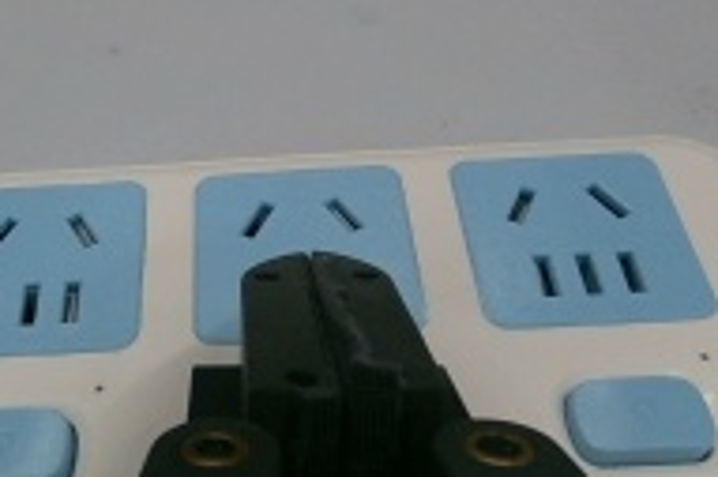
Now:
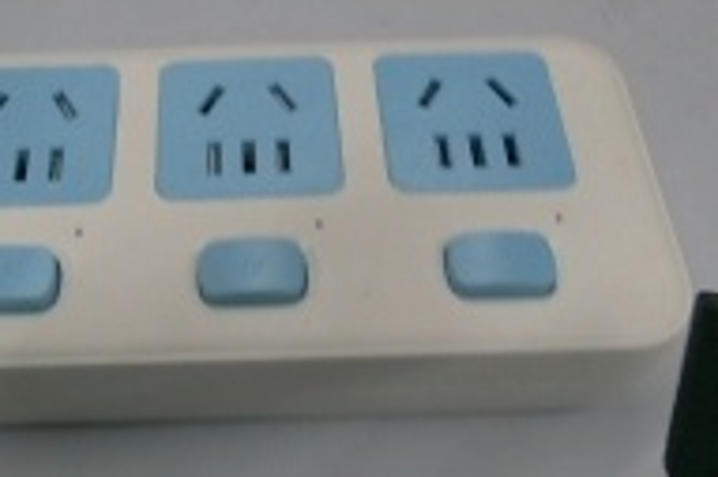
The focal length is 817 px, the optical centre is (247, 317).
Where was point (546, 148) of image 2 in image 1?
[674, 268]
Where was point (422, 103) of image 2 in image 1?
[513, 217]
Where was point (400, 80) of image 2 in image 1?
[483, 191]
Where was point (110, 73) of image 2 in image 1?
[136, 190]
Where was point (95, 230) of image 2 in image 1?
[120, 386]
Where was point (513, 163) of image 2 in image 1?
[635, 288]
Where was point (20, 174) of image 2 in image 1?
[28, 316]
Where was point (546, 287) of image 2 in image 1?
[704, 449]
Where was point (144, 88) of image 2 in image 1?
[177, 207]
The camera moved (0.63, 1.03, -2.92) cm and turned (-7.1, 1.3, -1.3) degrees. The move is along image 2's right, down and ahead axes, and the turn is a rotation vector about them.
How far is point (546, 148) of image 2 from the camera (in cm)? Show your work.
Match in image 1: (674, 268)
Lens distortion: small
With the camera's turn undone = (674, 268) rotated by (7.1, -1.3, 1.3) degrees = (659, 176)
Parallax in x = 659 - 546 = 113 px
Pixels from centre = 659 - 247 = 412 px
Depth = (focal length * move right - pixels from centre * move ahead) / parallax = (817 * 0.63 - 412 * (-2.92)) / 113 = (514.71 - (-1203.04)) / 113 = 1717.75 / 113 = 15.2 cm
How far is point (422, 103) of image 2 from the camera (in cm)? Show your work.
Match in image 1: (513, 217)
Lens distortion: small
With the camera's turn undone = (513, 217) rotated by (7.1, -1.3, 1.3) degrees = (502, 119)
Parallax in x = 502 - 422 = 80 px
Pixels from centre = 502 - 247 = 255 px
Depth = (focal length * move right - pixels from centre * move ahead) / parallax = (817 * 0.63 - 255 * (-2.92)) / 80 = (514.71 - (-744.6)) / 80 = 1259.31 / 80 = 15.7 cm
